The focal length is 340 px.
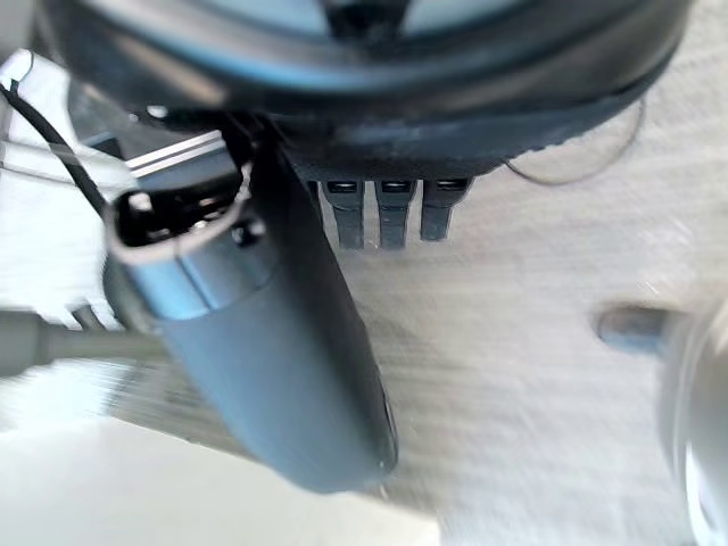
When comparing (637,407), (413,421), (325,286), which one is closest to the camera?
(325,286)

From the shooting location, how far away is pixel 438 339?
663mm

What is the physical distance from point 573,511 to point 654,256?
41.9cm

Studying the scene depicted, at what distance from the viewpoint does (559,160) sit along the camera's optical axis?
0.595 metres

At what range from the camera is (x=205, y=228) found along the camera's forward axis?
0.043 m

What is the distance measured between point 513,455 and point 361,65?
2.237 ft

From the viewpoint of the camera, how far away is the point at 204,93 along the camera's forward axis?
1.78 inches

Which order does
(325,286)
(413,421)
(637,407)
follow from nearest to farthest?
(325,286) → (637,407) → (413,421)

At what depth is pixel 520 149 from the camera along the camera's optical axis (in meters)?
0.065

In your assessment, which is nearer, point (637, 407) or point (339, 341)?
point (339, 341)

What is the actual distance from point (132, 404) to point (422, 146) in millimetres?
1319

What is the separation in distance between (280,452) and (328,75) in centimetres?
6.1

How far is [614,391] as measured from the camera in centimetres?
52.9

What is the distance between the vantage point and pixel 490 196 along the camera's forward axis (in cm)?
64.1

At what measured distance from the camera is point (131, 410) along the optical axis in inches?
42.00

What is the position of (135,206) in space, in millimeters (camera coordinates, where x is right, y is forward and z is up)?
(-34, 50, 10)

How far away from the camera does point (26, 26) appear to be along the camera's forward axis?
208 millimetres

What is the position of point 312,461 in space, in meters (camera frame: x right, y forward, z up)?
(-0.011, 0.065, -0.035)

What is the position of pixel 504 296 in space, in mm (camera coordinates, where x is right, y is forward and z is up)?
(245, 614, -34)

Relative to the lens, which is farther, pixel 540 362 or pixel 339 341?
pixel 540 362

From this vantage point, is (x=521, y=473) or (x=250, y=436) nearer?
(x=250, y=436)

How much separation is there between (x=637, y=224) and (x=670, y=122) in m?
0.167

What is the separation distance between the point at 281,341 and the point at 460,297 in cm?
62.8
